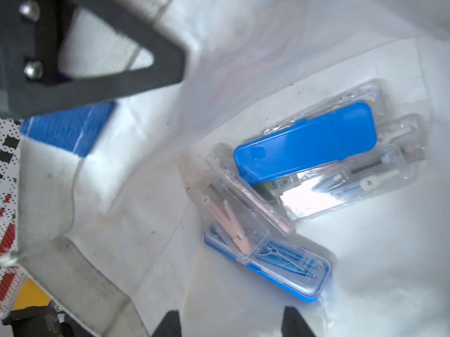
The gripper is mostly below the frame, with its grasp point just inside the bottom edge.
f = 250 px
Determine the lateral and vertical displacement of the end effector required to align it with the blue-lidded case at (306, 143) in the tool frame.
Go 0.090 metres to the right and 0.007 metres up.
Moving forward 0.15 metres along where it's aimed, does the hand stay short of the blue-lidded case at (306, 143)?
yes
